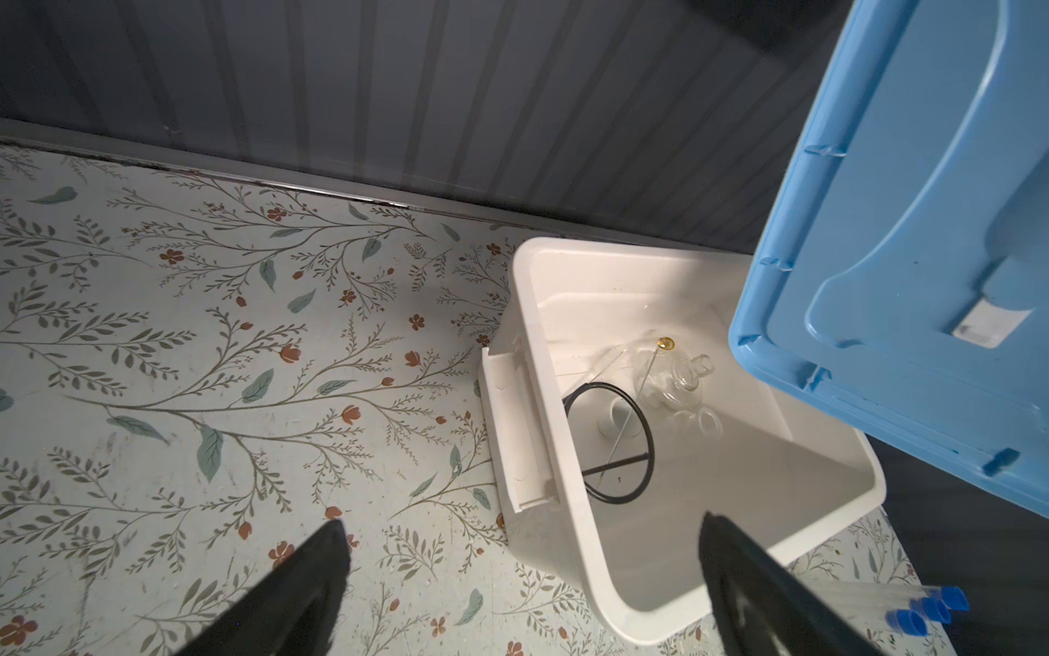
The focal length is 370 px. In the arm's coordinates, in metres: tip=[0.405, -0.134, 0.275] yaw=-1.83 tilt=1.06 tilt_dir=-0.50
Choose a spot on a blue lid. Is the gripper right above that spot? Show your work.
Blue lid: at (890, 320)
Spot straight below the gripper: (395, 560)
Error right in the image ~ 0.243 m
Error up in the image ~ 0.115 m
Image right, in the arm's axes = (cos(yaw), sin(yaw)) = (cos(-1.83), sin(-1.83)) = (-0.256, -0.967)
Image up, in the arm's axes = (-sin(yaw), cos(yaw)) = (0.967, -0.256)
Move = error right * image right + error up * image up = 0.243 * (-0.256, -0.967) + 0.115 * (0.967, -0.256) = (0.049, -0.264) m
New position = tip + move = (0.405, -0.134) + (0.049, -0.264) = (0.454, -0.398) m
Length of the move = sqrt(0.049**2 + (-0.264)**2) = 0.269 m
Lined up (within 0.02 m)? 0.269 >= 0.02, so no
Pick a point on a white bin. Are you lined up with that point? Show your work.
White bin: at (788, 474)
Spot straight below the gripper: (395, 560)
Error right in the image ~ 0.334 m
Error up in the image ~ 0.063 m
Image right, in the arm's axes = (cos(yaw), sin(yaw)) = (cos(-1.83), sin(-1.83)) = (-0.256, -0.967)
Image up, in the arm's axes = (-sin(yaw), cos(yaw)) = (0.967, -0.256)
Move = error right * image right + error up * image up = 0.334 * (-0.256, -0.967) + 0.063 * (0.967, -0.256) = (-0.025, -0.339) m
New position = tip + move = (0.405, -0.134) + (-0.025, -0.339) = (0.380, -0.473) m
Length of the move = sqrt((-0.025)**2 + (-0.339)**2) = 0.340 m
Lined up (within 0.02 m)? 0.340 >= 0.02, so no
